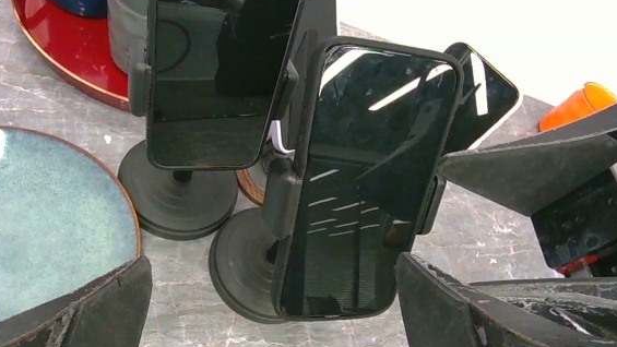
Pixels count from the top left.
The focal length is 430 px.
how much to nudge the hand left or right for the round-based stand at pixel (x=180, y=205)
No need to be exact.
0.08 meters to the left.
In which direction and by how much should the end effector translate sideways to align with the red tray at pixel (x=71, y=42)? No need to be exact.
0.22 meters to the left.
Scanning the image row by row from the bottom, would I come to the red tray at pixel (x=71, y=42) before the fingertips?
No.
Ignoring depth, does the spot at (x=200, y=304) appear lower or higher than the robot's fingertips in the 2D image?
Lower.
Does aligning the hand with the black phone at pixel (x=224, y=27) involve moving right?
No.
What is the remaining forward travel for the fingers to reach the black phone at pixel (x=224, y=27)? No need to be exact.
0.12 meters.
